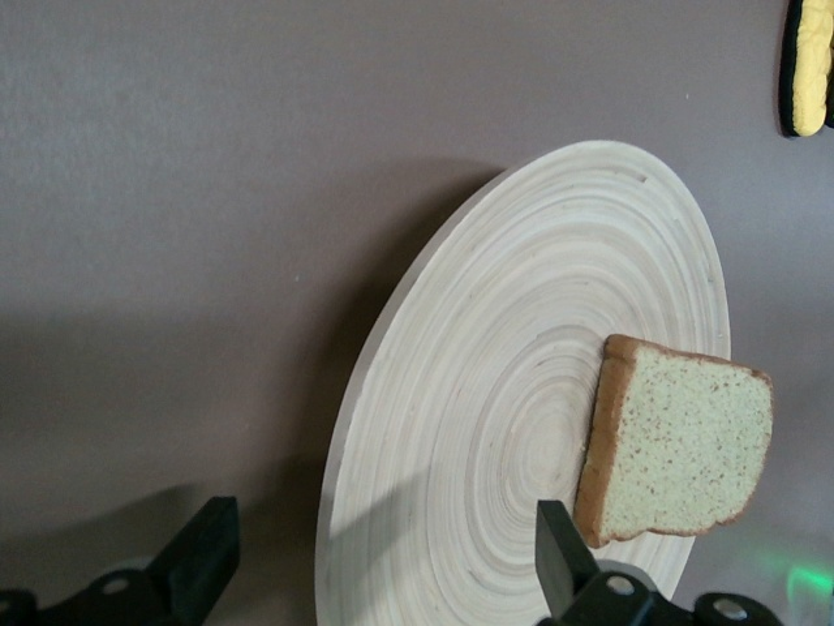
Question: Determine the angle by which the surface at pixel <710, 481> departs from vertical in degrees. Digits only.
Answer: 75

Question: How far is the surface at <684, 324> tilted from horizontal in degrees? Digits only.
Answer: 19

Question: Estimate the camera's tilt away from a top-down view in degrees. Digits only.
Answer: 39

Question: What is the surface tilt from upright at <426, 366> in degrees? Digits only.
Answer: 69

